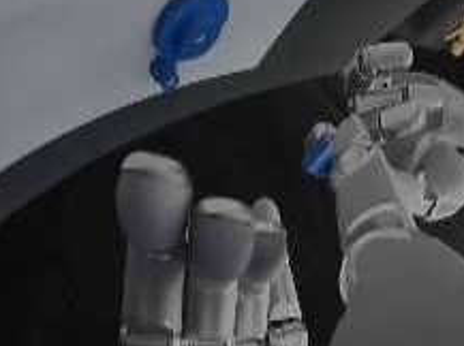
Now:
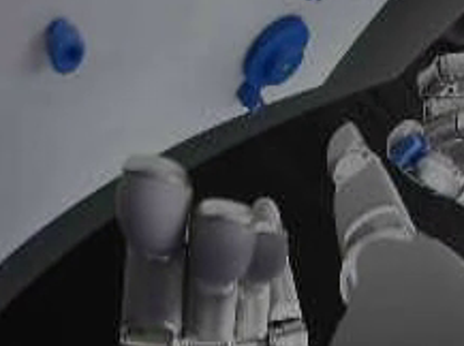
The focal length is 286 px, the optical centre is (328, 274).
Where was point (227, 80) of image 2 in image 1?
[137, 54]
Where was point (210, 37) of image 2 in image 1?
[109, 4]
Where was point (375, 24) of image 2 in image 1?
[312, 4]
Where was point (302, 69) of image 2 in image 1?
[222, 44]
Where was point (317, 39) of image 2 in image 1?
[238, 11]
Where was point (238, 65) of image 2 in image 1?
[147, 37]
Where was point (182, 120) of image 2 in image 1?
[88, 98]
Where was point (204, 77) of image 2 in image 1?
[107, 50]
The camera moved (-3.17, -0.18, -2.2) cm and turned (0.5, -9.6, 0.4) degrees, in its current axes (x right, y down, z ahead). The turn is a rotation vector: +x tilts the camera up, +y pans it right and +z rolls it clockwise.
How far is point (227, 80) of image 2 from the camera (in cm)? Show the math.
Match in image 1: (137, 54)
Lens distortion: too large to triangulate
Estimated depth ≈ 19.9 cm
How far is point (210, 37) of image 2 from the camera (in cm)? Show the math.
Match in image 1: (109, 4)
Lens distortion: too large to triangulate
Estimated depth ≈ 14.7 cm
